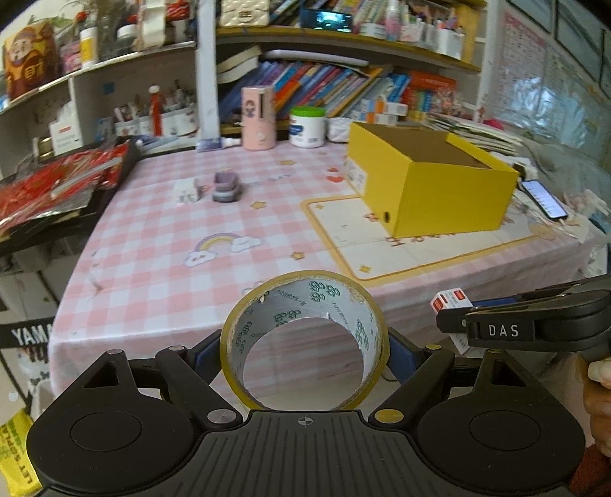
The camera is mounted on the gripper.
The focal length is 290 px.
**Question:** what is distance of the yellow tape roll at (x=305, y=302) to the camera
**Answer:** 16.4 cm

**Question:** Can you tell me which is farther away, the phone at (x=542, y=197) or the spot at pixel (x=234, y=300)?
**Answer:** the phone at (x=542, y=197)

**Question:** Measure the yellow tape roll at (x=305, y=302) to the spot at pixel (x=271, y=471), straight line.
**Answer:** 12.2 cm

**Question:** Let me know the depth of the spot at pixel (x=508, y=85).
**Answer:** 106.3 cm

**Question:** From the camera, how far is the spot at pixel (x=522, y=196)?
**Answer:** 58.0 cm

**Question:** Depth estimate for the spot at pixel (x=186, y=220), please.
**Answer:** 41.4 cm

